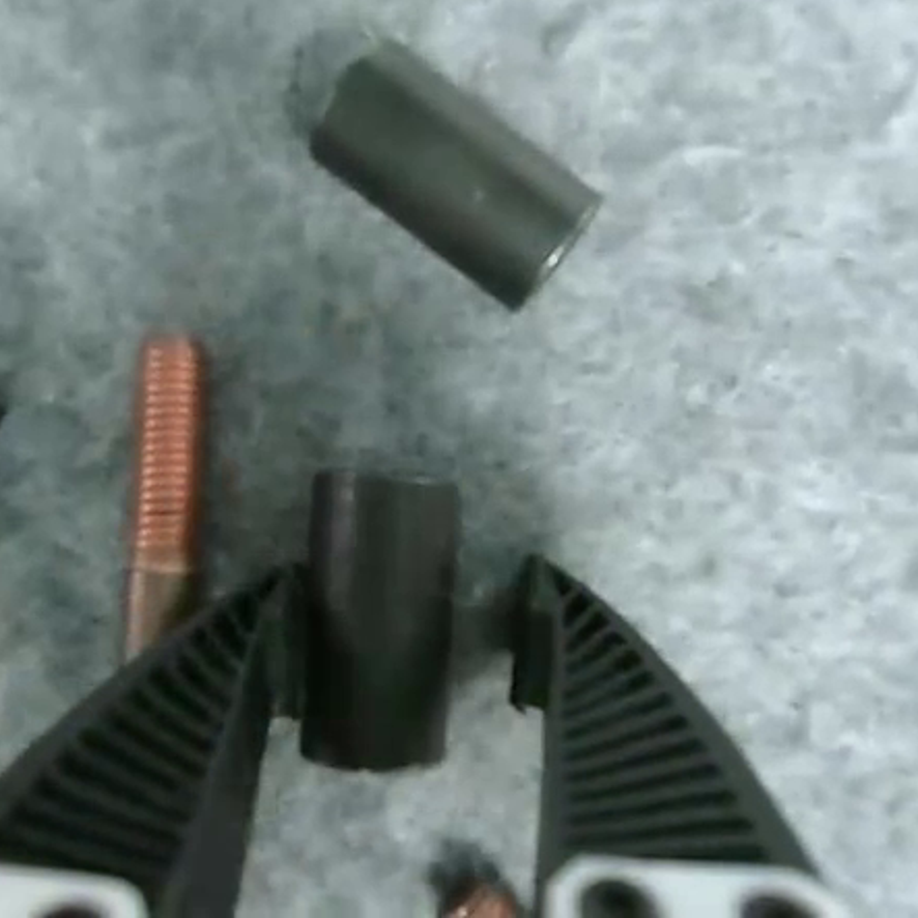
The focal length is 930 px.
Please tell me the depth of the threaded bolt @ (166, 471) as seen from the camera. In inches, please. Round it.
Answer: ~5 inches
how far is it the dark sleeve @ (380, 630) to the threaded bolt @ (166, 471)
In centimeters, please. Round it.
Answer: ~3 centimeters
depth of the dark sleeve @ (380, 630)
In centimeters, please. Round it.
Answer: ~11 centimeters
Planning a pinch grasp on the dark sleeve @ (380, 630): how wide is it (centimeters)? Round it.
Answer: ~2 centimeters
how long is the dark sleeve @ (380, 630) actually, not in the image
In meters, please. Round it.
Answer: ~0.03 meters
